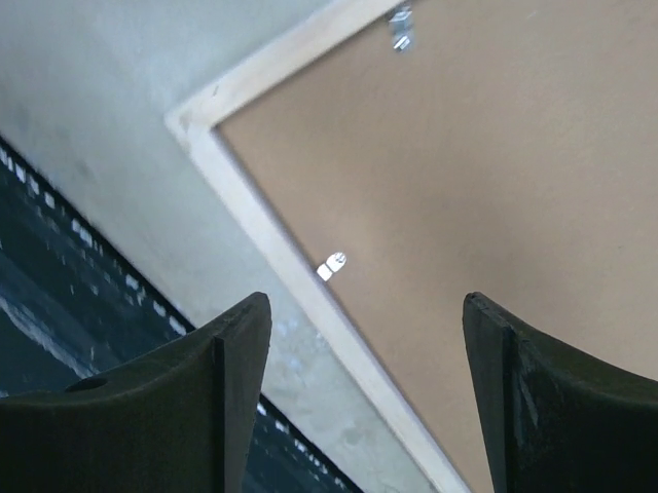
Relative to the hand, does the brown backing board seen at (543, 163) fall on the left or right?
right
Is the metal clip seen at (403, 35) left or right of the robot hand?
right
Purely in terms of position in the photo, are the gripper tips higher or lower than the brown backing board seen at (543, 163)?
lower
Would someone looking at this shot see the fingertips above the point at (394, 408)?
yes
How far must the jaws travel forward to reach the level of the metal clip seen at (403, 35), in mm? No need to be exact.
129
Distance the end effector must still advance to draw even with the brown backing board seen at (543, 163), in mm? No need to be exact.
95
